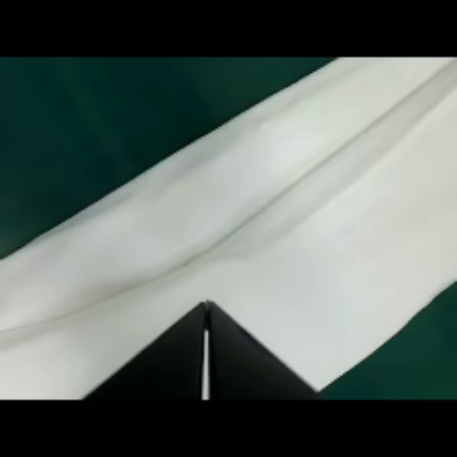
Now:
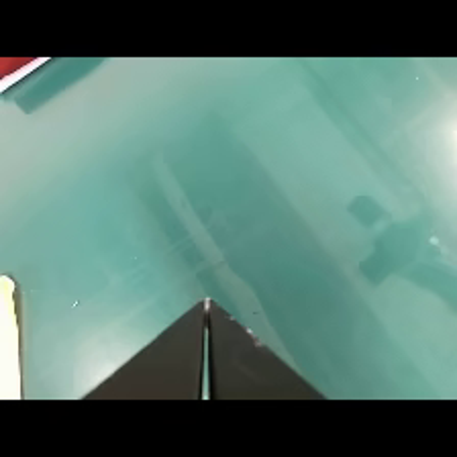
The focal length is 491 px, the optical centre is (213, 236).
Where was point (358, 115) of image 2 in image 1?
out of view
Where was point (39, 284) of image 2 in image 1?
out of view
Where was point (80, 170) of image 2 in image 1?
out of view
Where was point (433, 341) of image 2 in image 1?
out of view
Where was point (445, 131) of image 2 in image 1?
out of view
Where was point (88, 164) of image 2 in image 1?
out of view
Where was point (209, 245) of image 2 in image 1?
[149, 193]
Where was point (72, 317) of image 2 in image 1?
out of view
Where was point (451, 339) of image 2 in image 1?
out of view
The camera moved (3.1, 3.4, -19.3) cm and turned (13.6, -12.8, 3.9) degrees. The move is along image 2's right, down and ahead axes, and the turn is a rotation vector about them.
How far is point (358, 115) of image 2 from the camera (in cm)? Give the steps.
Same point in image 1: out of view, so can't triangulate
Depth by eye ≈ 48.8 cm
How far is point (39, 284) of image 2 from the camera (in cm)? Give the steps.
Same point in image 1: out of view, so can't triangulate
Depth by eye ≈ 48.8 cm
